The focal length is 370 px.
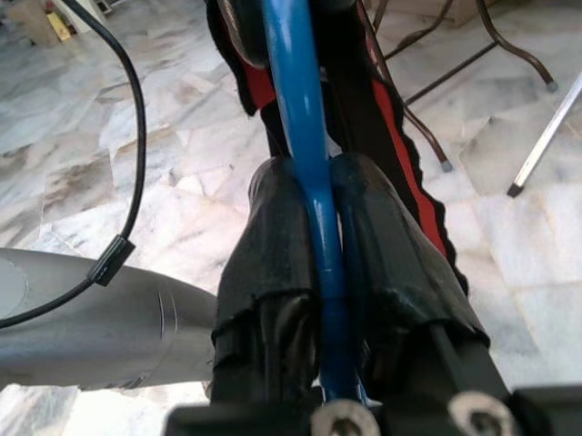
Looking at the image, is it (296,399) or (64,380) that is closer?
(296,399)

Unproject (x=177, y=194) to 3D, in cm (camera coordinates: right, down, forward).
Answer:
(-39.7, -6.3, 128.3)

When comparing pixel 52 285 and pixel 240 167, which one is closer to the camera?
pixel 52 285

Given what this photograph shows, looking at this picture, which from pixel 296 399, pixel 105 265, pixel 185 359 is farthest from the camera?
pixel 185 359

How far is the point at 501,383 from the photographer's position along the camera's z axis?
64mm

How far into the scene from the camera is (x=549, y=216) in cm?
83.8

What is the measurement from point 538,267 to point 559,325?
127 millimetres

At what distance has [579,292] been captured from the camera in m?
0.724

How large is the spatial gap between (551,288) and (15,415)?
1.295 meters

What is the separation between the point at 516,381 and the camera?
65.8 centimetres

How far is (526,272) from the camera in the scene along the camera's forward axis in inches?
30.49

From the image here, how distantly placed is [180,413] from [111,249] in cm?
17.0

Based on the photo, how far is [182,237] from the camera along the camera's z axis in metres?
1.133

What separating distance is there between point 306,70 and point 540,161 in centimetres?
108.3

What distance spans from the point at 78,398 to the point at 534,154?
1.266 metres

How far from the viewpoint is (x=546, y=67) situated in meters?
1.158

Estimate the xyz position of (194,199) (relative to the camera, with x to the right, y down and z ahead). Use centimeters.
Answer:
(-32.9, -4.6, 124.0)

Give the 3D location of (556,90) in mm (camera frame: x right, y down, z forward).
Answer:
(790, -364, 1084)

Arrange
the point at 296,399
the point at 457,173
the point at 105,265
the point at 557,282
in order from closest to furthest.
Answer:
the point at 296,399, the point at 105,265, the point at 557,282, the point at 457,173

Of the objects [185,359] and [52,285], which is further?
[185,359]

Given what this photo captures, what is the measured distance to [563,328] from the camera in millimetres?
691

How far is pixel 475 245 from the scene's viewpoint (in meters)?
0.845

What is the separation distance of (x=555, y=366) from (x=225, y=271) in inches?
31.80
